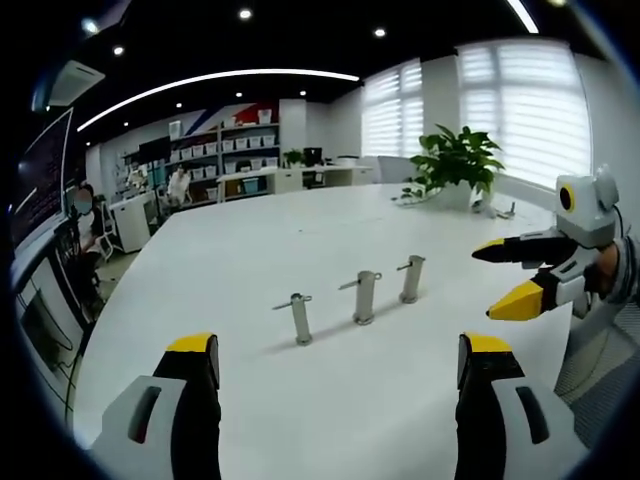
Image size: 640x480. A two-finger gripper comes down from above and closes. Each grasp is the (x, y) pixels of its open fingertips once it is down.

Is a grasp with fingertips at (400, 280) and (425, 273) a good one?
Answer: Yes

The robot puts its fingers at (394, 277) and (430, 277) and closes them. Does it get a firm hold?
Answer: Yes

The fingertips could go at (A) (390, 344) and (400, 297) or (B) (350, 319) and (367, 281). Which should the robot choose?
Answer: B

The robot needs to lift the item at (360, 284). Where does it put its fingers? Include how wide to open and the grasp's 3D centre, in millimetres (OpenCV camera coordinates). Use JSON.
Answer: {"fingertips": [[336, 309], [380, 287]], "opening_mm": 67, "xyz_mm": [30, 61, 236]}

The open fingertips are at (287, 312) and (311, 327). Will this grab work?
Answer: Yes

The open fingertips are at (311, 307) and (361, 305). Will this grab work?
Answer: No

